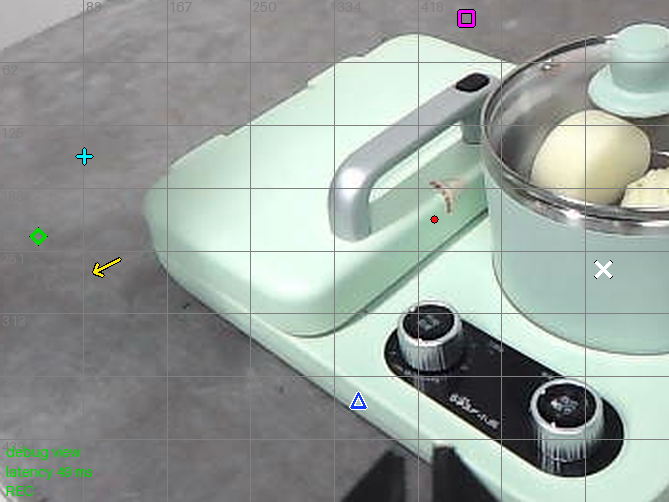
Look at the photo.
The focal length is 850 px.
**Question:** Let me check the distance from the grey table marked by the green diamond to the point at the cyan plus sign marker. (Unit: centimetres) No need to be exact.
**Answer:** 10 cm or so.

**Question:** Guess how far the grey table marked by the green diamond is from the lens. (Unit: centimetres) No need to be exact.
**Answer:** About 68 cm from the camera.

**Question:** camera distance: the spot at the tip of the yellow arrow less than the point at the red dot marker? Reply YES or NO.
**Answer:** NO

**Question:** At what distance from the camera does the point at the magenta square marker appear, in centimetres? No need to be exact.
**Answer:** It's about 82 cm away.

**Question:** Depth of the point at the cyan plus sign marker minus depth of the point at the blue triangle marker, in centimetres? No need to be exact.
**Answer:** It's 31 cm deeper.

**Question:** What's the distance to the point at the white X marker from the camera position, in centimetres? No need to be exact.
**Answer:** Its depth is about 38 cm.

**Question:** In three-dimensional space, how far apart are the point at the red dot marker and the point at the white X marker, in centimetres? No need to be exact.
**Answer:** The distance is about 12 cm.

